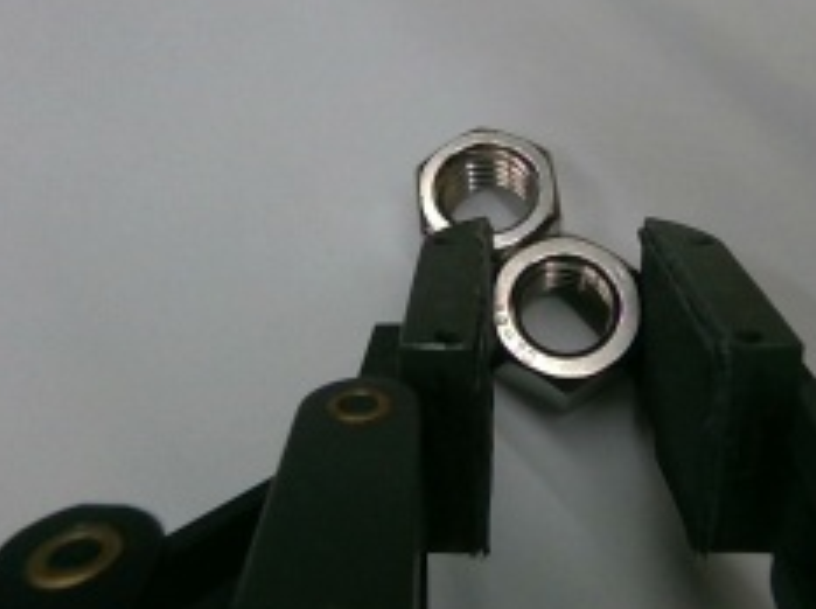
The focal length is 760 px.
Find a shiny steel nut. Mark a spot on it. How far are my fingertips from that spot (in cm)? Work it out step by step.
Where the fingertips would meet: at (562, 282), depth ≈ 11.2 cm
Shiny steel nut: at (485, 159), depth ≈ 10.3 cm
Ahead = object depth - fingertip depth = 10.3 - 11.2 = -0.9 cm
Right of the fingertips ≈ -1.1 cm
Down from the fingertips ≈ -1.7 cm
Distance = sqrt(ahead^2 + right^2 + down^2) = sqrt((-0.9)^2 + (-1.1)^2 + (-1.7)^2) = 2.2 cm
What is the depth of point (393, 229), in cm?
12.0
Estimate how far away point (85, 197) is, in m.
0.12
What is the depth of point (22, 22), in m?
0.14
